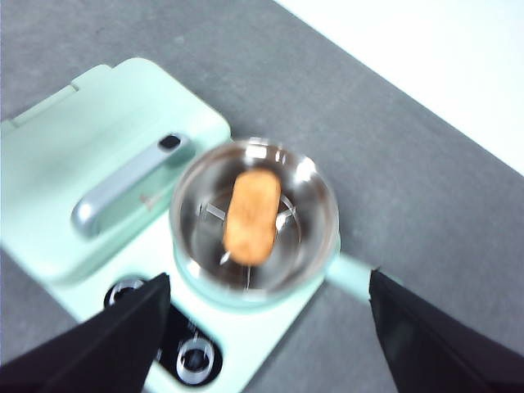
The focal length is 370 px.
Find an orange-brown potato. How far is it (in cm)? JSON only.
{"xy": [250, 232], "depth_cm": 33.2}
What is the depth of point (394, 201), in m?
0.531
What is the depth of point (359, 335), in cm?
44.2
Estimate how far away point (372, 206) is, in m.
0.520
